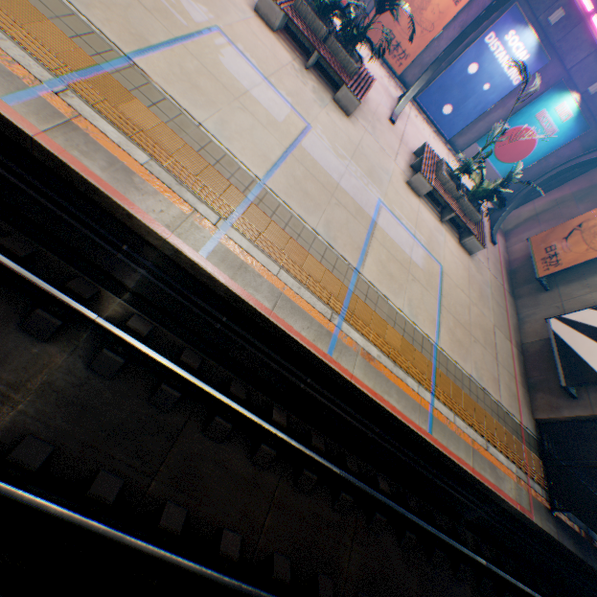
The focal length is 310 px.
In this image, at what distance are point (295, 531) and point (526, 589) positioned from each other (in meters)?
7.40

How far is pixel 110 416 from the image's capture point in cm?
437

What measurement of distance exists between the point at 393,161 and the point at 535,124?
847 cm

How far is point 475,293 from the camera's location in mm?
10955

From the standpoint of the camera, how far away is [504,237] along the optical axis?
1613 centimetres

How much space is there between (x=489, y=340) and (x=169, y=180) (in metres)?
10.4

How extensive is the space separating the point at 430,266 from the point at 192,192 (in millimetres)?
7403

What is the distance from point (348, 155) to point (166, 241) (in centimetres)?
649

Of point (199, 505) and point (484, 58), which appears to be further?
point (484, 58)

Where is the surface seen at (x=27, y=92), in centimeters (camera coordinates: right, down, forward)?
(-366, -278, 411)

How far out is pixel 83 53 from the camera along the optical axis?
15.9 feet

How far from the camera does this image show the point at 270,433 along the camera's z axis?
5.55 meters

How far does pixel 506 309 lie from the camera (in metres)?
12.3

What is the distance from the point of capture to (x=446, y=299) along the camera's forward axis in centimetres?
936

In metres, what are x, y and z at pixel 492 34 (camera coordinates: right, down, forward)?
(7.76, -10.57, 12.36)

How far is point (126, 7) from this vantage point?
576 centimetres

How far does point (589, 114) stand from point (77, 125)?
18744 millimetres

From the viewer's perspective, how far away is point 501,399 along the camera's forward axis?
9.13 meters

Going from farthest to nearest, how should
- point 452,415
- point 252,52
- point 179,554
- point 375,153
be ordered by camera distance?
point 375,153 > point 252,52 > point 452,415 > point 179,554

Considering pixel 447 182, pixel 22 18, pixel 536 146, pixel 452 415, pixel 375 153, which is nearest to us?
pixel 22 18

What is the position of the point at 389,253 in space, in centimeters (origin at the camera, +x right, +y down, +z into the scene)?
(246, -122, 832)

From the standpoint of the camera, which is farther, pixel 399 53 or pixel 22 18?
pixel 399 53
